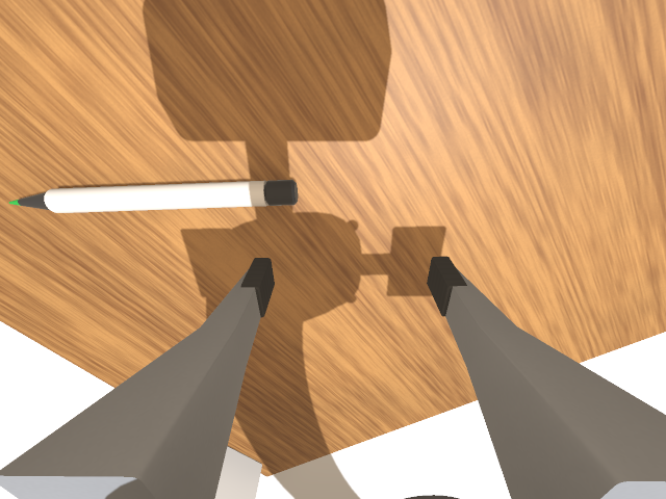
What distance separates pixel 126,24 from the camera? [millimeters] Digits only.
86

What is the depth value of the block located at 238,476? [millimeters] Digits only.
197

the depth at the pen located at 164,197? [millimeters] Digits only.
103

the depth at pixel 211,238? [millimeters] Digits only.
121

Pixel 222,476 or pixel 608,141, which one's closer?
pixel 608,141

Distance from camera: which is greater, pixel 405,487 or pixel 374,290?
pixel 405,487

